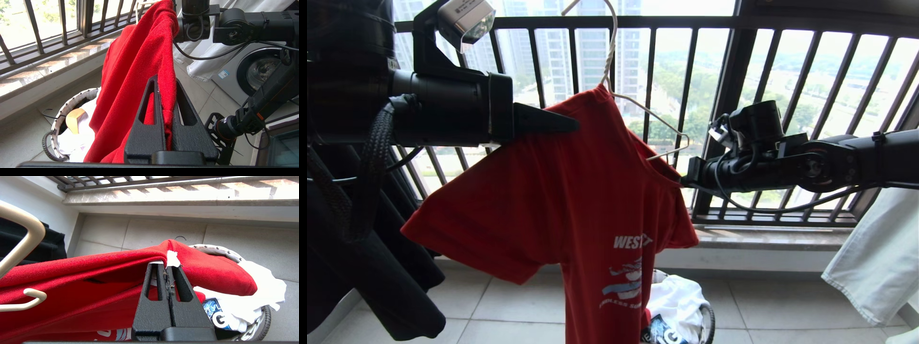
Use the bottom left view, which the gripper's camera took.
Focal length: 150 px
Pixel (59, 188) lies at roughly 1.20 metres from the camera.
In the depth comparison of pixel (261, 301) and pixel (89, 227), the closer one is pixel (261, 301).
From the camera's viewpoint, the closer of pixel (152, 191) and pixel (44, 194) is pixel (152, 191).
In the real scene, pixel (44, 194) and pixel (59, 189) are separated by 0.12 metres, point to point.
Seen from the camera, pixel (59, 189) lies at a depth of 1.21 metres.
